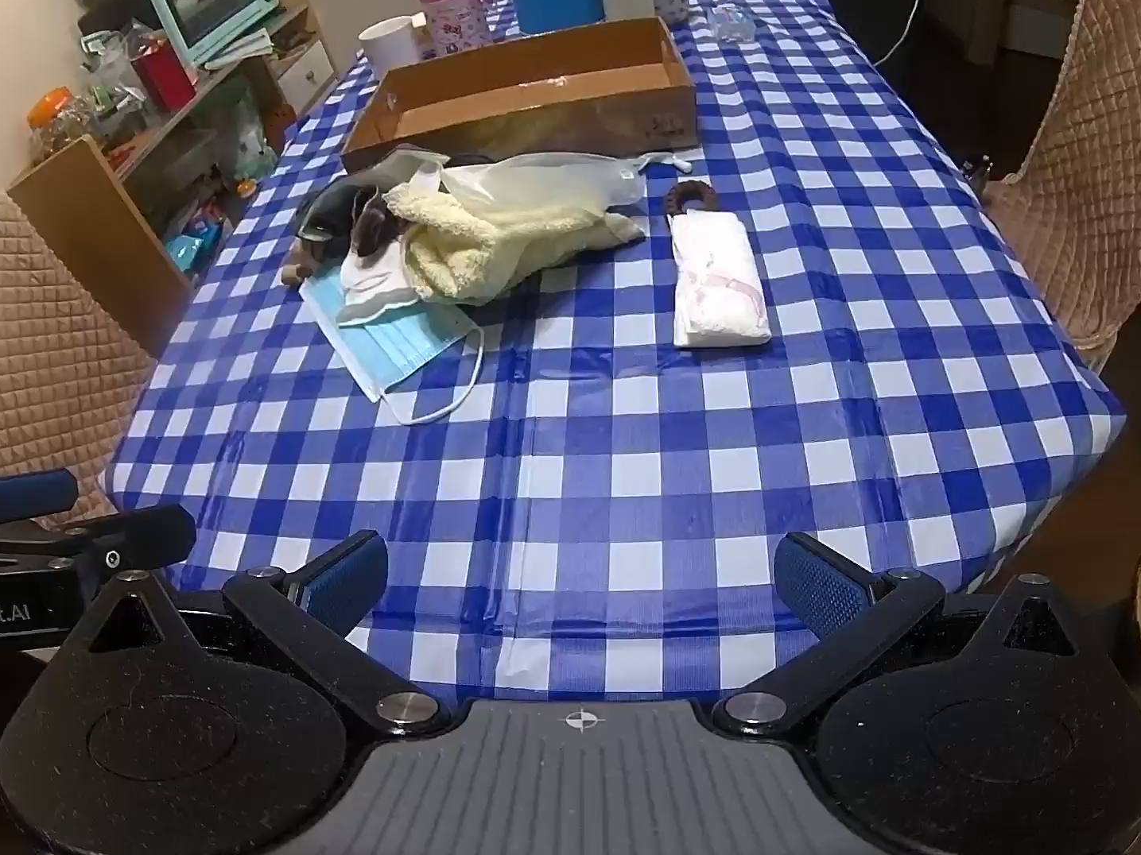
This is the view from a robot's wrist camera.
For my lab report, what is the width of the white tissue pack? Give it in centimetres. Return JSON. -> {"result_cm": 5.5}
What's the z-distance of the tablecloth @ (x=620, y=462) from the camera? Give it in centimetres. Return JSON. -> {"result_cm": 33.9}
